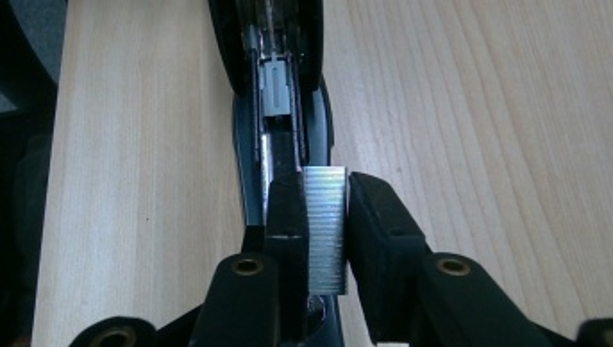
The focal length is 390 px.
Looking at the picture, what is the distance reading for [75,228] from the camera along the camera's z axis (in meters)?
0.20

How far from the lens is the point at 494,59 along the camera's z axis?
0.752ft

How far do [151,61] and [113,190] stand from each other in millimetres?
84

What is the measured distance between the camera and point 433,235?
196 millimetres

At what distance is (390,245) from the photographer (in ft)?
0.24

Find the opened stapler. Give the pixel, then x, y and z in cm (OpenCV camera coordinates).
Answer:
[276, 101], at (-1.4, -3.3, 17.6)

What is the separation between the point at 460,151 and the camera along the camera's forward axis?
0.21m

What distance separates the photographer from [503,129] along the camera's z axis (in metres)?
0.21

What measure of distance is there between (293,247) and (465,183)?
0.510 feet

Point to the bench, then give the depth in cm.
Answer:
(494, 101), 22.0 cm

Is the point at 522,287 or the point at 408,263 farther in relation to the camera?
the point at 522,287

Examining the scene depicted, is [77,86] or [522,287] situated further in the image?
[77,86]

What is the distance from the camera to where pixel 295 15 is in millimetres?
178

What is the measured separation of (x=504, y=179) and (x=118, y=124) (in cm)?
21.5

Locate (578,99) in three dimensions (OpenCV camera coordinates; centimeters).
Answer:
(14.9, -4.1, 21.9)

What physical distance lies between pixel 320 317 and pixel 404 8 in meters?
0.19

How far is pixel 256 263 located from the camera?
7.1 cm

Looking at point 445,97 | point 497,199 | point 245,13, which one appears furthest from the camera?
point 445,97

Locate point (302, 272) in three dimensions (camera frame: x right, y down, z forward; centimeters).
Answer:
(-0.1, 2.0, 7.6)
